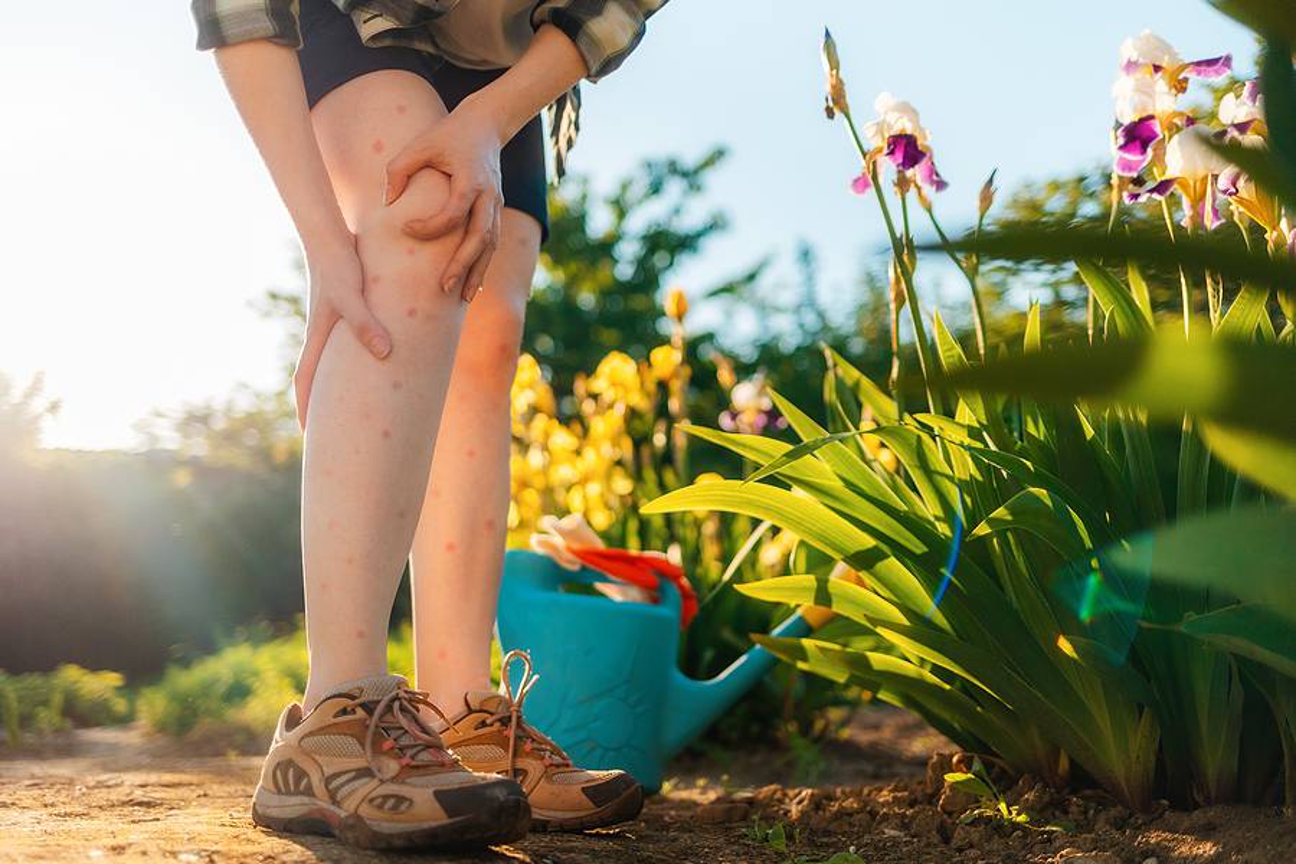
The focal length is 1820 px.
In the actual world, pixel x=1177, y=379 is how far from the shoe sole located at x=390, y=833 in metres?
0.83 m.
Is pixel x=475, y=390 or the shoe sole located at x=390, y=833 the nearer one?
The shoe sole located at x=390, y=833.
Could you tell me how far apart the plant stem located at x=903, y=272 and the blue watering can located at x=614, y=667 really are in metres?
0.72 m.
Under 1 m from the camera, the plant stem located at x=903, y=272? (yes/no)
No.
Where along the depth axis is the green leaf located at x=804, y=529, counting from the camera in metres?
2.02 m.
The hiking shoe located at x=379, y=776 is how far from the camera in metres?
1.63 m.
i need the depth for pixel x=452, y=65
[metres]
1.95 m.
What's the range from the camera to the blue watering can in metres?
2.40 m.
